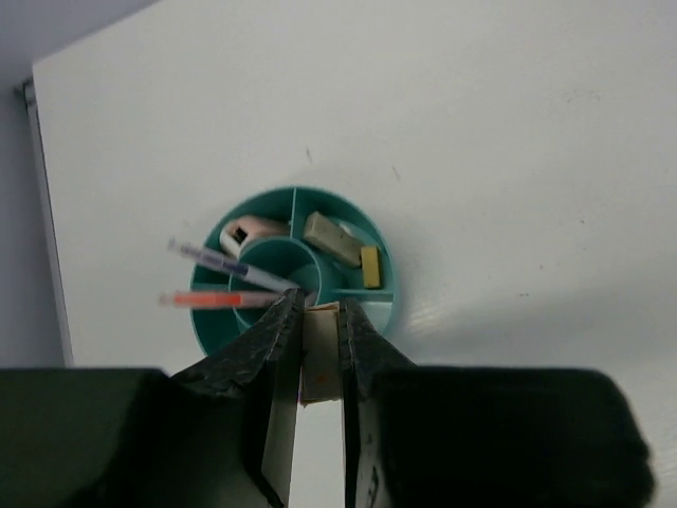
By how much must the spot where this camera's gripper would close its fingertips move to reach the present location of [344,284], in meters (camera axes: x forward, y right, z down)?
(0.169, 0.010, 0.003)

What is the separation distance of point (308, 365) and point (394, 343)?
23.8cm

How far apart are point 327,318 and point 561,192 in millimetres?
298

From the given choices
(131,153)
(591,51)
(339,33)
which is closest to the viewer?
(591,51)

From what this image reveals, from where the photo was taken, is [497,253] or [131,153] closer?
[497,253]

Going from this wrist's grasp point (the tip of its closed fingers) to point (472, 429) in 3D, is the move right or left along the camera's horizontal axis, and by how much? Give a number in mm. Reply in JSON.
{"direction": "right", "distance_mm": 16}

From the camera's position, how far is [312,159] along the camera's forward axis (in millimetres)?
403

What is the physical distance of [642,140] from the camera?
0.341 metres

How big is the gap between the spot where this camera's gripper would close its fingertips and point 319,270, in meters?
0.108

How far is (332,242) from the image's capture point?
316 mm

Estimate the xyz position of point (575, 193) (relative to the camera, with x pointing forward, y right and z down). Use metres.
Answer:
(0.345, 0.199, -0.054)

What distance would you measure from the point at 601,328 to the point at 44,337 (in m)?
0.544

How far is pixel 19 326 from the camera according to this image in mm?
436

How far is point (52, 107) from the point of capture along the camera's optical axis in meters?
0.493

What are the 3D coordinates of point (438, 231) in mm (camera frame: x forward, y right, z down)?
(364, 87, -23)

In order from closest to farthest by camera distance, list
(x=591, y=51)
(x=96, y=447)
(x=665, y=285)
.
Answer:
(x=96, y=447)
(x=665, y=285)
(x=591, y=51)

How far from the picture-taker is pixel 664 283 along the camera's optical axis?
318mm

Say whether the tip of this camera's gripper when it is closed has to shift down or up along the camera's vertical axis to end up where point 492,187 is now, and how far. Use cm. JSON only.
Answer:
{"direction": "up", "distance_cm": 7.8}

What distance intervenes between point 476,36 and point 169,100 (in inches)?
12.83

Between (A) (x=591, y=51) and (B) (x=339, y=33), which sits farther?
(B) (x=339, y=33)

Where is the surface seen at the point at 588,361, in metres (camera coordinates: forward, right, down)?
(0.319, 0.194, 0.080)

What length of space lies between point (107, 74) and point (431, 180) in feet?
1.310

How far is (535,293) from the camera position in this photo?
1.105 ft

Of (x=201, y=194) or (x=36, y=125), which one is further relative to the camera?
(x=36, y=125)

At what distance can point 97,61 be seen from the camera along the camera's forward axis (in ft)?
1.610

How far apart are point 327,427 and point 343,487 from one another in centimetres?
4.9

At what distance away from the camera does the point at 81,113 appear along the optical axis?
1.576 ft
